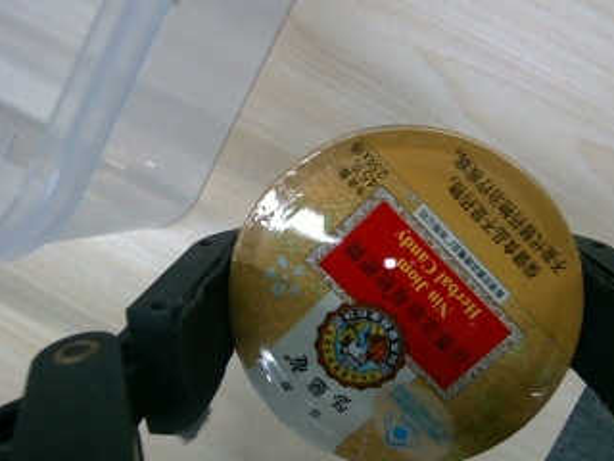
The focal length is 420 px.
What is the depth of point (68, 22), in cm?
19.5
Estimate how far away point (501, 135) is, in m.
0.194
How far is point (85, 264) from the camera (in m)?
0.202
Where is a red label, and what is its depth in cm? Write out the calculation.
Location: (382, 264)
Edge pixels: (352, 232), (476, 360)
Apparent size = √((476 - 352)² + (360 - 232)²) = 178 px
Physical size ≈ 3.4 cm
Distance from the camera = focal length · physical size / apparent size = 420 · 3.4 / 178 = 8.0 cm
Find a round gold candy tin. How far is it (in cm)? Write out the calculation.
Location: (405, 283)
Edge pixels: (231, 292), (582, 292)
Apparent size = 582 - 231 = 351 px
Physical size ≈ 6.7 cm
Distance from the camera = focal length · physical size / apparent size = 420 · 6.7 / 351 = 8.0 cm
